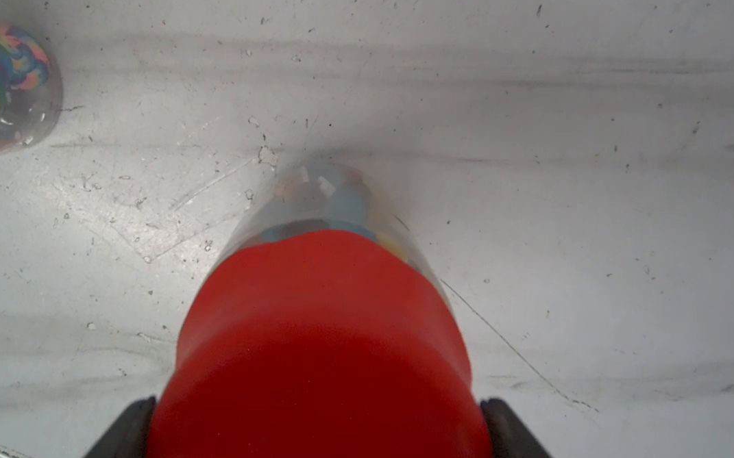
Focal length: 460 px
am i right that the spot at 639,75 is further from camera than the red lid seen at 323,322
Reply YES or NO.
YES

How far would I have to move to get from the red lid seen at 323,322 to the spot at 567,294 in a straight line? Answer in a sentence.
They're about 7.3 inches apart.

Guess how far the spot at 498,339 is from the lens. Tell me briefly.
9.2 inches, roughly.

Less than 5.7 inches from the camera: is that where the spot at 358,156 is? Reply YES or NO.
NO

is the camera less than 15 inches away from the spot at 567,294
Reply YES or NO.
YES

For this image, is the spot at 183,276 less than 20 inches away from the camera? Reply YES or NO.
YES

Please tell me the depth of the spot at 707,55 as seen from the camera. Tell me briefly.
8.0 inches from the camera.

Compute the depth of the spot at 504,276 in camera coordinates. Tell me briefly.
Close to 8.9 inches.

